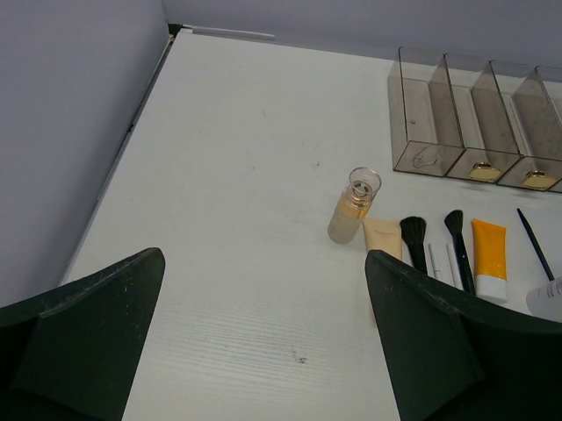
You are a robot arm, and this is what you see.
With the camera held level facing south, which way from centre lies the beige tube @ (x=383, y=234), east or west? west
If the photo were rotated a quarter turn clockwise, would the beige tube end up nearer the top or bottom? bottom
If this photo were flipped horizontally, would the beige bottle @ (x=356, y=199) appear on the left or right side of the gripper? left
